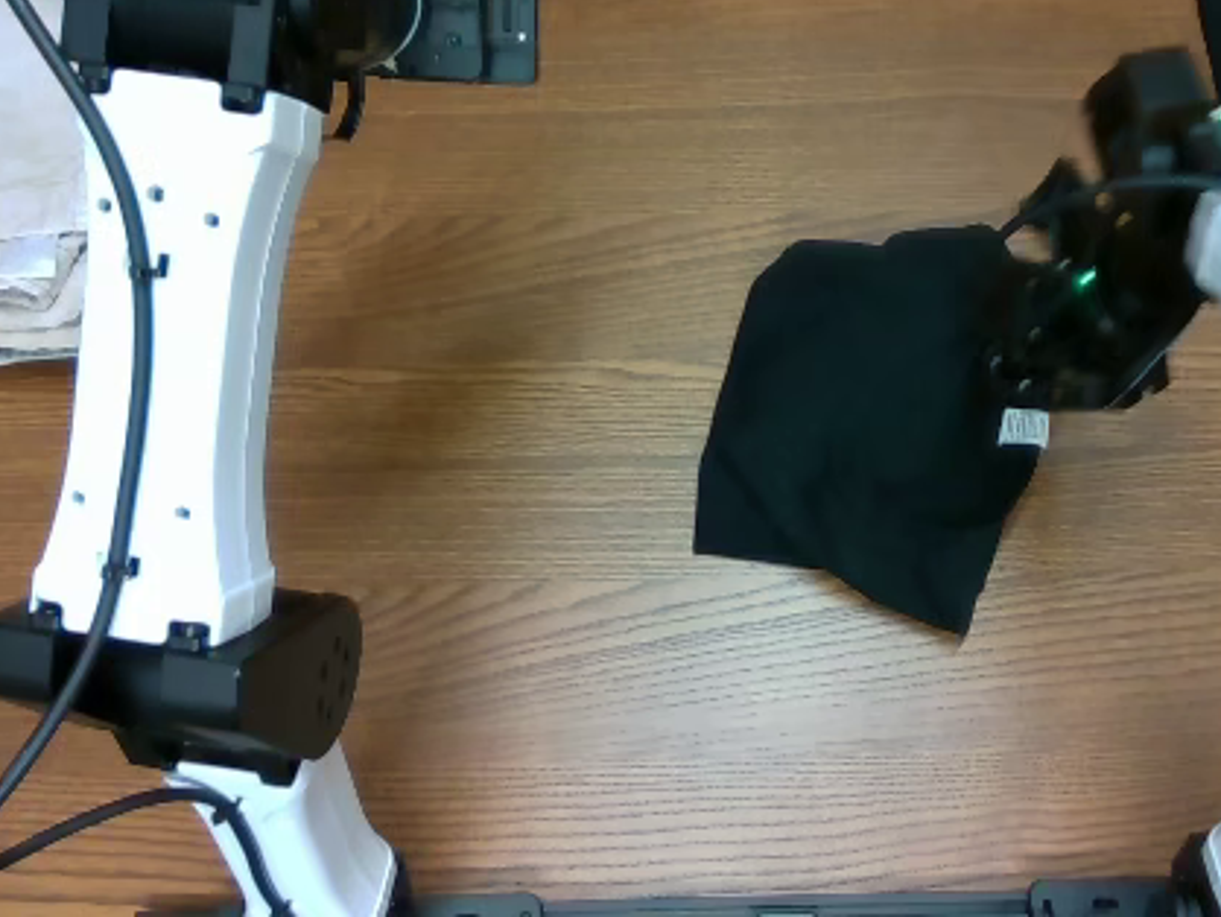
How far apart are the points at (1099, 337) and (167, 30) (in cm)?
49.9
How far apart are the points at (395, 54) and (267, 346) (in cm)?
17.0
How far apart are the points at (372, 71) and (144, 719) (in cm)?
28.7
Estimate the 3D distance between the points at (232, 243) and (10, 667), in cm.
15.2
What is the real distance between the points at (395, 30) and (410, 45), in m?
0.04
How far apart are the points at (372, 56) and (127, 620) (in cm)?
24.3
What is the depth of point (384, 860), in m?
0.67
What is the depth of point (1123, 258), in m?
0.69
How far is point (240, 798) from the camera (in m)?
0.53
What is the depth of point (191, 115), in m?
0.41
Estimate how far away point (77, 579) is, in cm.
42.0
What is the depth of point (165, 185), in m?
0.41
